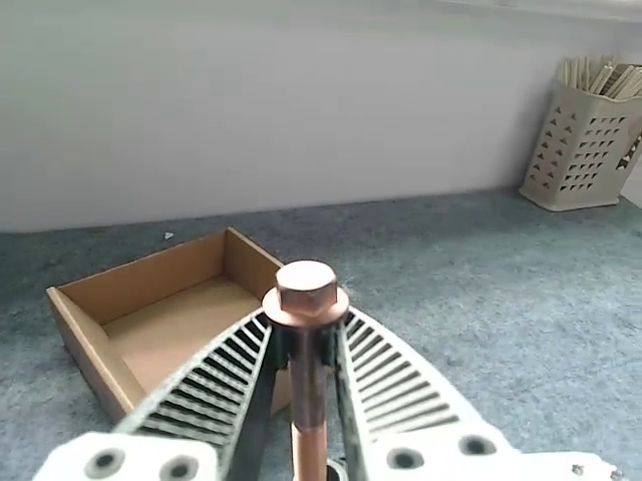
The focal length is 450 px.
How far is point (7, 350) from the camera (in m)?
0.331
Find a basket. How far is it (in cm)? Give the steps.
Pixel: (588, 130)
Opposite edges: (566, 210), (606, 97)
Size in the image = √((606 - 566)² + (210 - 97)²) = 120 px
Real size ≈ 15.8 cm
Distance = focal length × real size / size in the image = 450 × 15.8 / 120 = 59.2 cm
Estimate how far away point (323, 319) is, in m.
0.113
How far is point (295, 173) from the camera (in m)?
0.529
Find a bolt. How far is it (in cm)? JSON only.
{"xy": [305, 291], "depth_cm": 11.1}
